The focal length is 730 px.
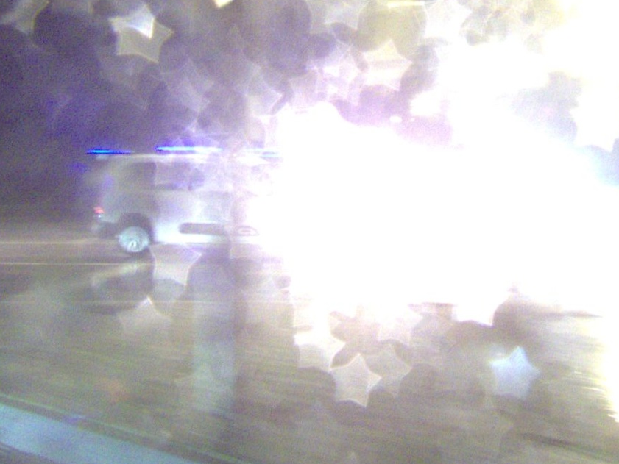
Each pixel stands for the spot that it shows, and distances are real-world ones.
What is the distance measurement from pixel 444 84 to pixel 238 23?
98.7 ft

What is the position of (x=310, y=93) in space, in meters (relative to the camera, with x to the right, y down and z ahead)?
(0.07, -6.15, 33.15)

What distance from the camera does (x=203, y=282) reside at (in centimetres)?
1331

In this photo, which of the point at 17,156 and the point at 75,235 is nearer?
the point at 75,235

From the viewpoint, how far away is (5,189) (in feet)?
135

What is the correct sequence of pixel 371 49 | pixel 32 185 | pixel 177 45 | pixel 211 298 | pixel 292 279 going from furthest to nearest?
1. pixel 32 185
2. pixel 211 298
3. pixel 292 279
4. pixel 371 49
5. pixel 177 45

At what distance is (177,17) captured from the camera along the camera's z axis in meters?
4.29

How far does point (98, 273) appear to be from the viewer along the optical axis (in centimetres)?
1357

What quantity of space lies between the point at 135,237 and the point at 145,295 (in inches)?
39.9

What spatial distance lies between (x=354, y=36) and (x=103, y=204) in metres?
8.57

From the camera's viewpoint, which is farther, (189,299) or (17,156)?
(17,156)

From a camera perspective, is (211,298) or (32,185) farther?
(32,185)

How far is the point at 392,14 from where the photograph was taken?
6.06 metres

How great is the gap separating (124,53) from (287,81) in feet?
44.4

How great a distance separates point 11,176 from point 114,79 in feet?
25.5

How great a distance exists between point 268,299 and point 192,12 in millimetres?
9081

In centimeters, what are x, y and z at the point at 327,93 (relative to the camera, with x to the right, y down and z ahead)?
(87, -613, 3299)

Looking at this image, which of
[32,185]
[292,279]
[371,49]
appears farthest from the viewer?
[32,185]

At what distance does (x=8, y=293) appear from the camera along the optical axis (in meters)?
10.2

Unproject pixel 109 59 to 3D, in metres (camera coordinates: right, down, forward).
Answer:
(-11.58, -9.83, 43.64)

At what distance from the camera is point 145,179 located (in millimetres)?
13416

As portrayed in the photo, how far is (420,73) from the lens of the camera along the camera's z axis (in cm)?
611

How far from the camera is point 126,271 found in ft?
44.1
